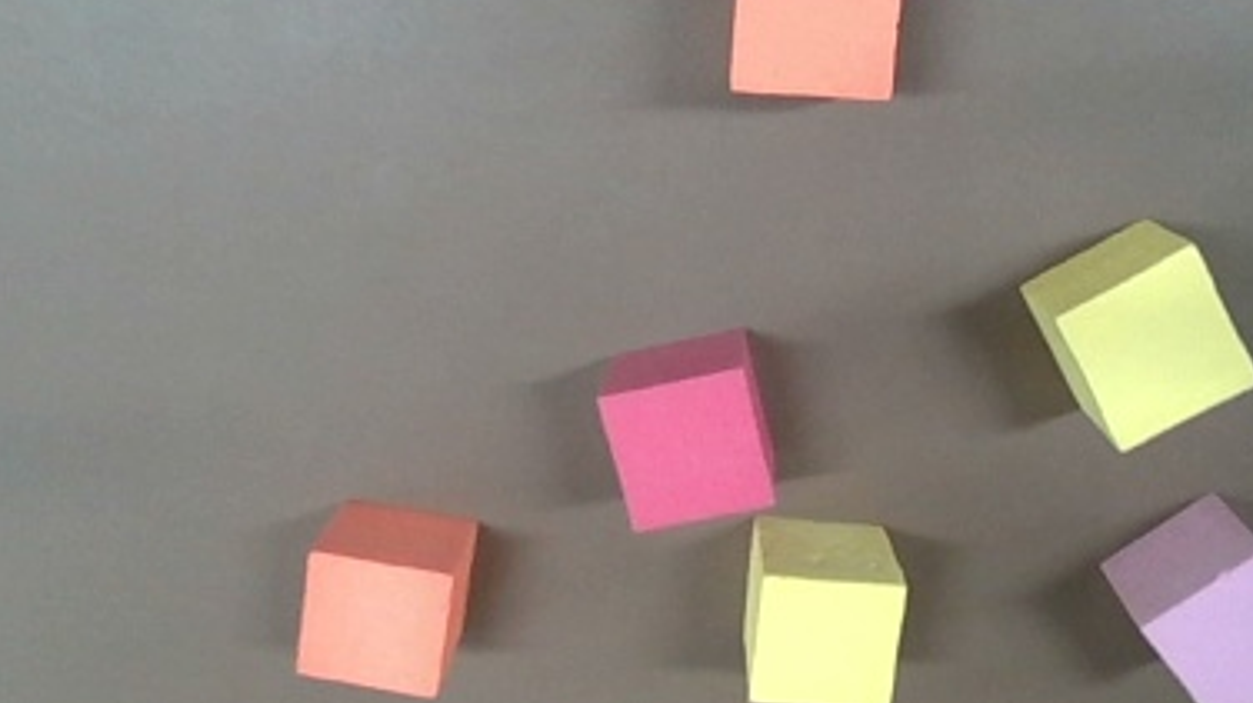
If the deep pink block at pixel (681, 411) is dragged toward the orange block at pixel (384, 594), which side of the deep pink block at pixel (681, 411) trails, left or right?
Right.
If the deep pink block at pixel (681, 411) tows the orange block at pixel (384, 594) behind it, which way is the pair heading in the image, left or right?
Right.
